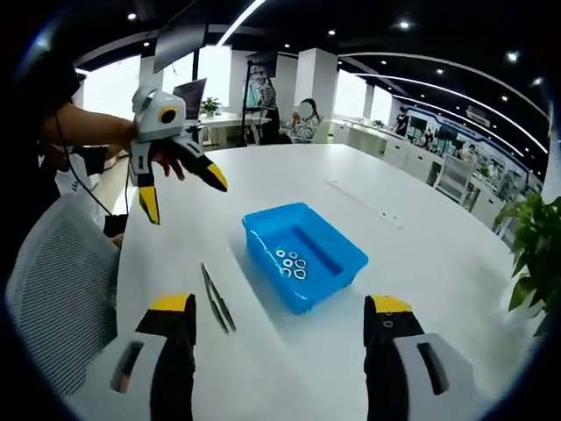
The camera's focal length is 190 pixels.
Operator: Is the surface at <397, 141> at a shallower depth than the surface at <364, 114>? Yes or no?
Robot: yes
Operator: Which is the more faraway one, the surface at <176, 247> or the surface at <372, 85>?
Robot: Looks like the surface at <372, 85>.
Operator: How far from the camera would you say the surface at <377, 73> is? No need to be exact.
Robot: Depth: 3.8 meters.
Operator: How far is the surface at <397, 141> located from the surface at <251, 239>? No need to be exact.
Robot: Looks like 2.7 meters.
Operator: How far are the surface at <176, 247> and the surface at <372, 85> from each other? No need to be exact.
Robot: Somewhere around 6.7 meters.
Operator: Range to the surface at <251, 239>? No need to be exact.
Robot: Approximately 0.3 meters.
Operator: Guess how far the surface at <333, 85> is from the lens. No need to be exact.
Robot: It's roughly 3.6 meters from the lens.
